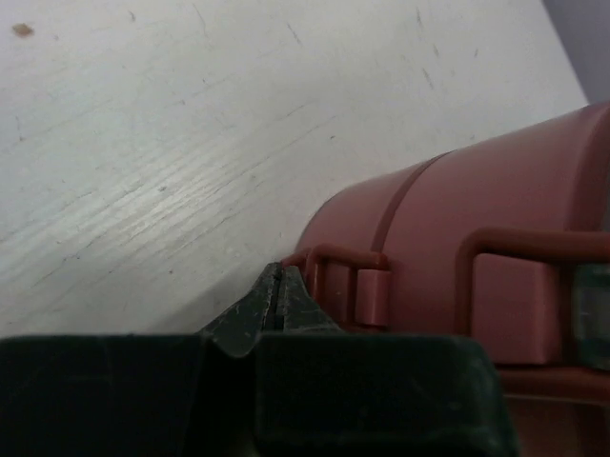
Estimate the camera's range to the red side clip @ (x=348, y=276).
Close to 12.8 cm.
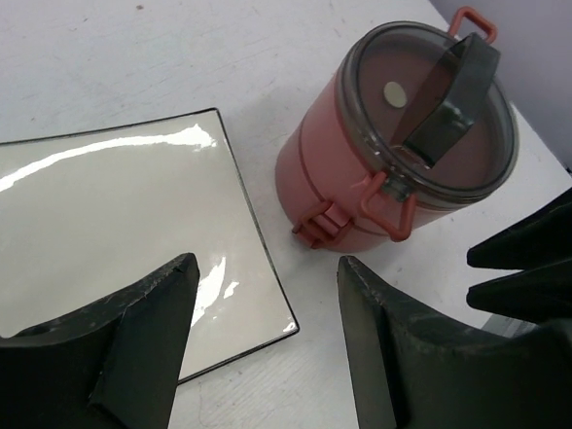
Estimate the camera's range to the glossy square plate @ (x=103, y=228).
Close to 30.9 cm.
